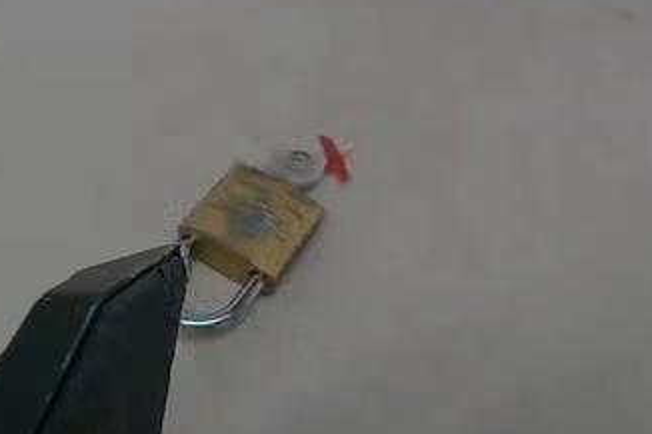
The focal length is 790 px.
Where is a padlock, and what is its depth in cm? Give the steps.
Location: (253, 223)
Edges: (186, 218), (277, 283)
Size in the image = √((277 − 186)² + (283 − 218)²) = 112 px
Real size ≈ 2.6 cm
Depth = focal length × real size / size in the image = 790 × 2.6 / 112 = 18.3 cm
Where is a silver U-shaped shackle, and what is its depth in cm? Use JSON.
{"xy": [231, 313], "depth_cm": 17.4}
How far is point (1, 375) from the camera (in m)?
0.067
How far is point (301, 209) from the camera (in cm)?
19.0
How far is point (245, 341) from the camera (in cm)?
17.2
